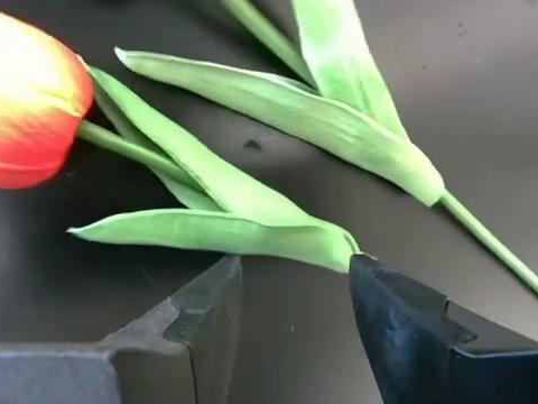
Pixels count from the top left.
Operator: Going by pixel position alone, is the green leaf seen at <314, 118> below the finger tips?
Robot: No.
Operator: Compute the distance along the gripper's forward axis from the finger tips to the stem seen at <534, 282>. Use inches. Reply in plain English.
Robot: Along the gripper's pointing direction, the stem seen at <534, 282> lies ahead of the fingertips by 1.9 in.
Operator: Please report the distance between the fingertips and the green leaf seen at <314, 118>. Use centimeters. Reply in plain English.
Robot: The straight-line distance between the gripper tips and the green leaf seen at <314, 118> is 4.6 cm.
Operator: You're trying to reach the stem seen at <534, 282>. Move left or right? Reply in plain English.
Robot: To grasp the stem seen at <534, 282>, the jaws have to slide right.
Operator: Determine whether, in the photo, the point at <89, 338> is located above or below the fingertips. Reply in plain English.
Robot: In the photo, the point at <89, 338> is below the fingertips.
